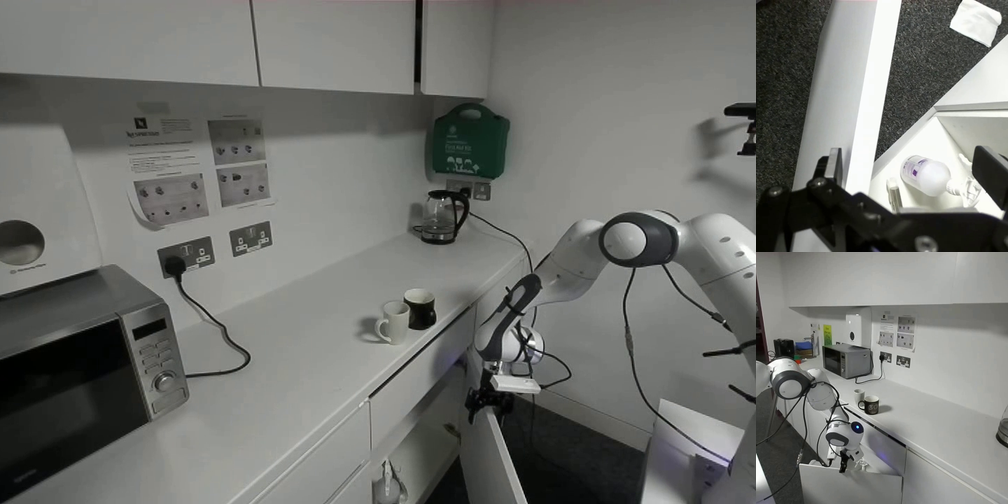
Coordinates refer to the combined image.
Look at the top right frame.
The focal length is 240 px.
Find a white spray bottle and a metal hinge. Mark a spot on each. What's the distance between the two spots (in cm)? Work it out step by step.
White spray bottle: pixel (926, 176), depth ≈ 56.5 cm
Metal hinge: pixel (894, 198), depth ≈ 66.3 cm
Gap across the image ≈ 10.1 cm
Depth gap = 66.3 - 56.5 = 9.8 cm
Straight-line distance = sqrt(gap across the image^2 + depth gap^2) = sqrt(10.1^2 + 9.8^2) = 14.1 cm
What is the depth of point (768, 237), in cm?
8.1
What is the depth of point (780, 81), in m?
0.738
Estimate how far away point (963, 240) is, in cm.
7.5
